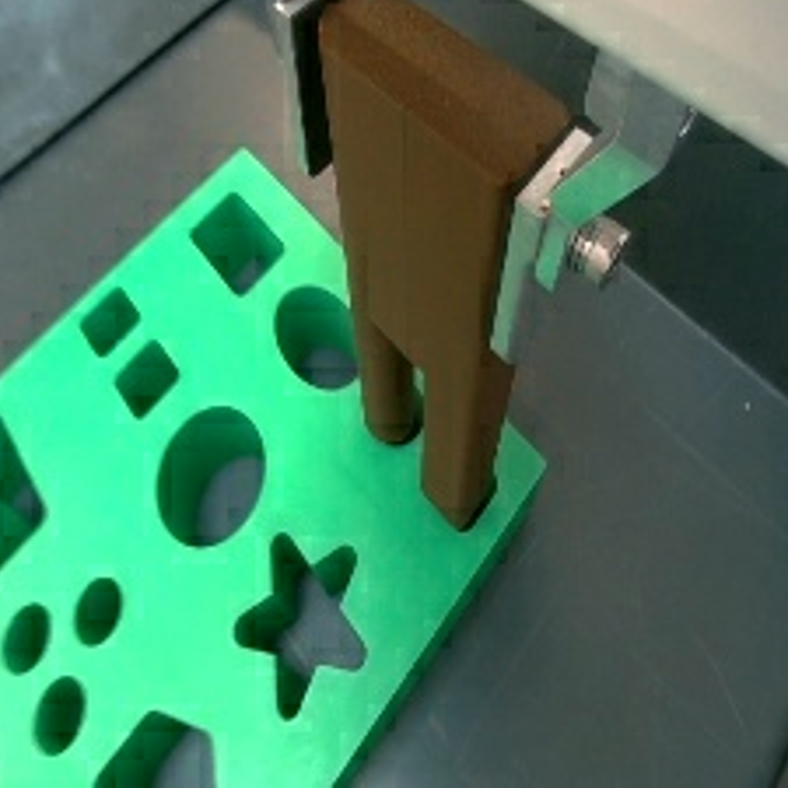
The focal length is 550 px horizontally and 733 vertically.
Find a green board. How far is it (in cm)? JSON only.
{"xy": [99, 621], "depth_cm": 25.4}
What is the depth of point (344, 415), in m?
0.268
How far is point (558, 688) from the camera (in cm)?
25.8
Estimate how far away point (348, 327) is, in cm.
30.8
